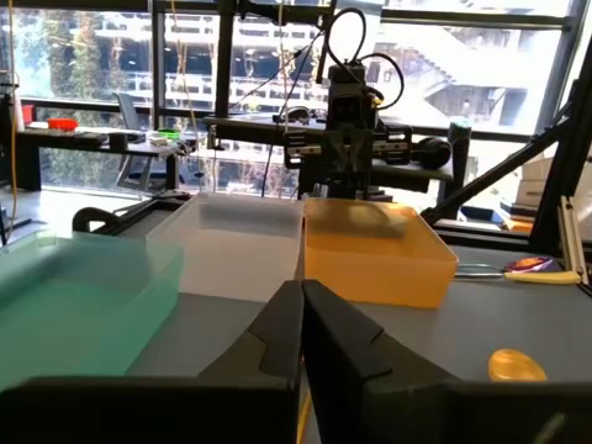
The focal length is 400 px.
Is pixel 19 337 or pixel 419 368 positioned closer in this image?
pixel 419 368

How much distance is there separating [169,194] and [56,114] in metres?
3.19

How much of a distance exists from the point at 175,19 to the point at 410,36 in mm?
1826

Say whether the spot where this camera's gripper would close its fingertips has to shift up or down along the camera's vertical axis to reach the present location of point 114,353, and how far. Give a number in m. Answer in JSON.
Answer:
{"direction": "down", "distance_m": 0.083}

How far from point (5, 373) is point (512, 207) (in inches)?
137.37

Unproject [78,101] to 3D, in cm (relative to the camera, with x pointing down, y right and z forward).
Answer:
(-103.8, -187.9, 328.2)

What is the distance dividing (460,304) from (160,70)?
326.0 cm

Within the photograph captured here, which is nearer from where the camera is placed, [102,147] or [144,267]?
[144,267]

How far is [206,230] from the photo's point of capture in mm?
683

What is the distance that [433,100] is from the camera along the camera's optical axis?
10.690 ft

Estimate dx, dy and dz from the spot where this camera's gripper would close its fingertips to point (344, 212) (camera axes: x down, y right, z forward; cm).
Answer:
(-3.6, 8.3, 60.6)

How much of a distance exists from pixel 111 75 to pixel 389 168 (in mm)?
2976

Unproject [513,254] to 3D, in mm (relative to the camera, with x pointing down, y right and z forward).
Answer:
(56, 370, 714)

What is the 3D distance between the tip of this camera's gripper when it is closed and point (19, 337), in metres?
0.38

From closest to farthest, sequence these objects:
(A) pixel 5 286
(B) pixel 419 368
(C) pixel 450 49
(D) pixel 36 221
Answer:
1. (B) pixel 419 368
2. (A) pixel 5 286
3. (D) pixel 36 221
4. (C) pixel 450 49

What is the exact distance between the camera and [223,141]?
53.22 inches

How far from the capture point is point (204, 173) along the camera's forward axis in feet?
8.43

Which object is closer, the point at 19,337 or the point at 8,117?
the point at 19,337

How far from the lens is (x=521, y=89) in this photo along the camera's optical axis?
321.3 cm

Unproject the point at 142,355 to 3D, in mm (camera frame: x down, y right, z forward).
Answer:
(126, -145, 362)

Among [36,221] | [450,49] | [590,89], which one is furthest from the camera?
[450,49]

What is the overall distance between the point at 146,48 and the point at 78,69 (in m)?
0.63

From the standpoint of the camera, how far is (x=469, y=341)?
453 millimetres

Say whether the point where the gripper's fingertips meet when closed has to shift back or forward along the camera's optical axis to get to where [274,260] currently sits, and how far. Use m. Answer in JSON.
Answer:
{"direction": "forward", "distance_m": 0.348}

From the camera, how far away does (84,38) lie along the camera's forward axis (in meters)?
3.14

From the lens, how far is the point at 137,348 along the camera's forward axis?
355mm

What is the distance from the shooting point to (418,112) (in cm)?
329.2
